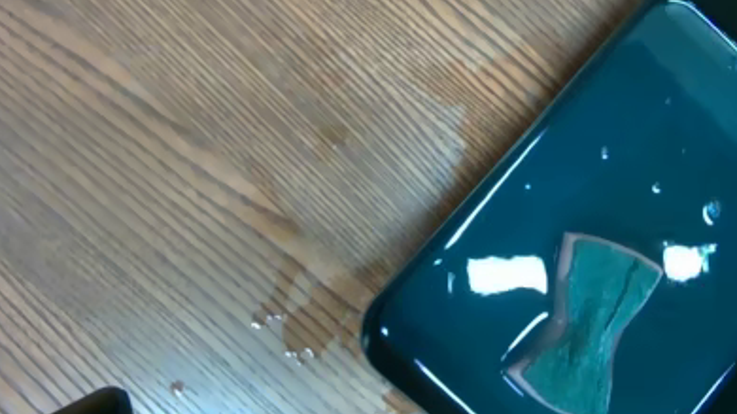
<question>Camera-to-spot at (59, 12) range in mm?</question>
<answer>352 millimetres</answer>
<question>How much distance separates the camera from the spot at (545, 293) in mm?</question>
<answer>328 millimetres</answer>
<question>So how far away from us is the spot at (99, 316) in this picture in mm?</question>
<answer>346 millimetres</answer>
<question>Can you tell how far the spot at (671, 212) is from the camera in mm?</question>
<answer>324 millimetres</answer>
